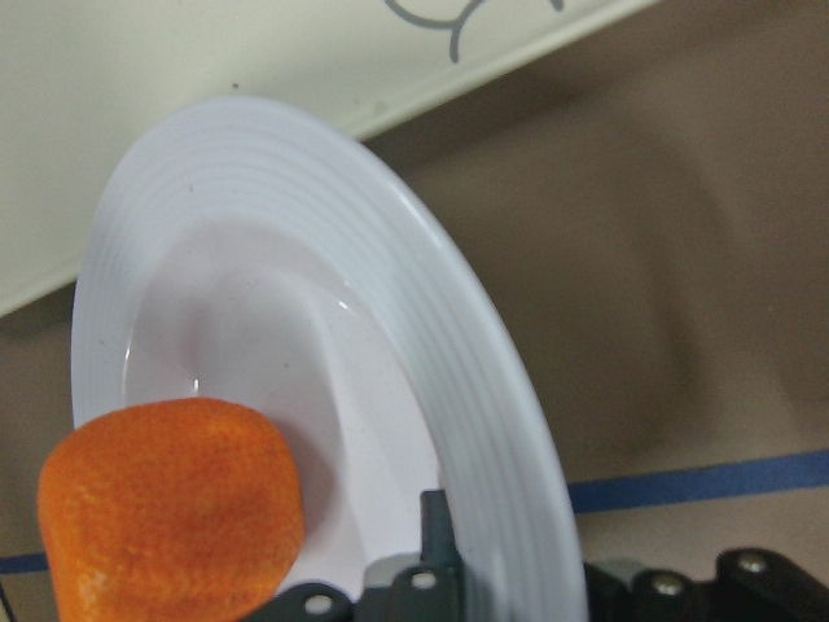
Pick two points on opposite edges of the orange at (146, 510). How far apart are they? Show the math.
Physical size ~ 6.6 cm
Edges: (38, 510), (303, 510)
Size in pixels = 303 - 38 = 265 px
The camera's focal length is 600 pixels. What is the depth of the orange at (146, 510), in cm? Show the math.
Depth = focal length * physical size / size in pixels = 600 * 6.6 / 265 = 14.9 cm
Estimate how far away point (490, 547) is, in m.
0.11
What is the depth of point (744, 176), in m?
0.15
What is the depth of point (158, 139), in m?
0.16
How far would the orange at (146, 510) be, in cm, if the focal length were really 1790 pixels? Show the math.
Depth = focal length * physical size / size in pixels = 1790 * 6.6 / 265 = 44.6 cm
